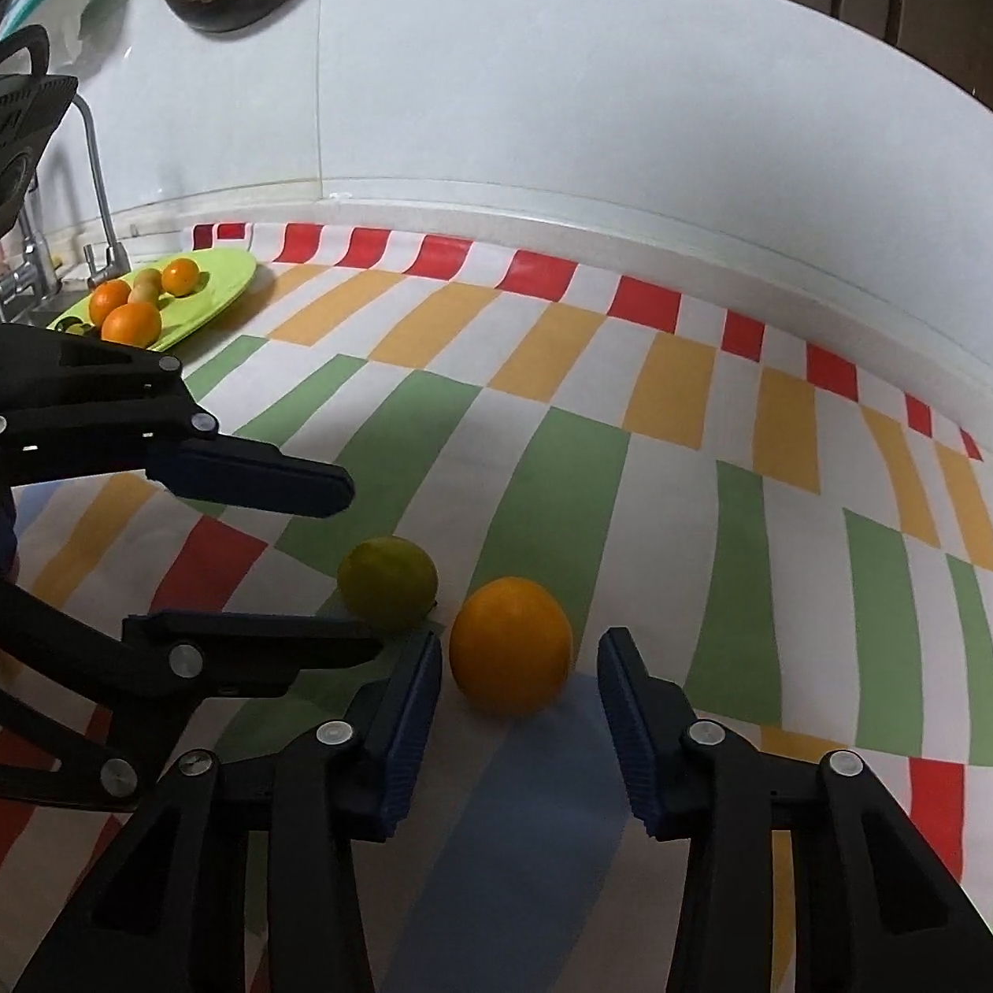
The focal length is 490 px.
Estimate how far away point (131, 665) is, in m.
0.064
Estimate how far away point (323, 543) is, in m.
0.157
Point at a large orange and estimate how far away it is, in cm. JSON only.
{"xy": [509, 635], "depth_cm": 10.8}
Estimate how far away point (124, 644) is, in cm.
6.5
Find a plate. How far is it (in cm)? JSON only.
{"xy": [229, 269], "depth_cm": 28.5}
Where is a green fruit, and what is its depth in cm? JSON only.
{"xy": [387, 579], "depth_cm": 12.6}
